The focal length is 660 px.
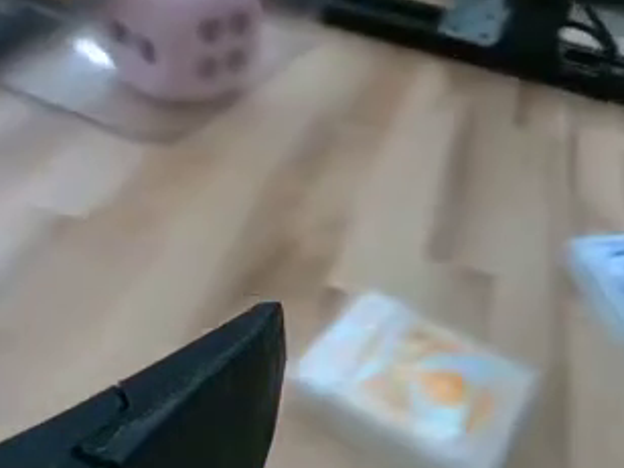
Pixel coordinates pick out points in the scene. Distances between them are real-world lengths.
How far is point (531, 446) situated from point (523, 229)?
0.16 m

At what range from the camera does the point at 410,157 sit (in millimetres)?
451

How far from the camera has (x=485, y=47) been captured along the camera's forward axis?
22.55 inches

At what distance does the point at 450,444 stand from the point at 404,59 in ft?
1.25

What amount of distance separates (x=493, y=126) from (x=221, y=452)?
1.499 feet

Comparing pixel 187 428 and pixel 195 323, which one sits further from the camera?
pixel 195 323

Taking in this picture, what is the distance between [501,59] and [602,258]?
0.902ft

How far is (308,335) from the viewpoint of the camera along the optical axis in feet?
1.05

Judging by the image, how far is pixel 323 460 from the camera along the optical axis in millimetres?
270

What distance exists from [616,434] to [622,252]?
4.70 inches

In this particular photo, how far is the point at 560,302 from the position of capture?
1.157ft

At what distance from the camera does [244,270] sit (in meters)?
0.35

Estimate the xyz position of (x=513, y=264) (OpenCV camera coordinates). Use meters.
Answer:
(0.119, 0.018, 0.374)

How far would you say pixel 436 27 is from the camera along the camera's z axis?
59.4 cm

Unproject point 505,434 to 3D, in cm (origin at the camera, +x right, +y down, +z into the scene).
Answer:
(8.6, 8.9, 28.5)

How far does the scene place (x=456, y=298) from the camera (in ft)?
1.14

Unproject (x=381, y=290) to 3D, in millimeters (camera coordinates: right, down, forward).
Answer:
(38, 30, 348)

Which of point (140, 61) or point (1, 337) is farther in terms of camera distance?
point (140, 61)

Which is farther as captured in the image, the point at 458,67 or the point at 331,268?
the point at 458,67

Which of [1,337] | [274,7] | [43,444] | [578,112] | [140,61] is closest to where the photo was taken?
[43,444]

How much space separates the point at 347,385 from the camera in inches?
11.74

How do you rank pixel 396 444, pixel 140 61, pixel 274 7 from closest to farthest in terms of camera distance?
pixel 396 444, pixel 140 61, pixel 274 7

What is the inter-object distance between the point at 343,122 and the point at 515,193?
0.438 ft
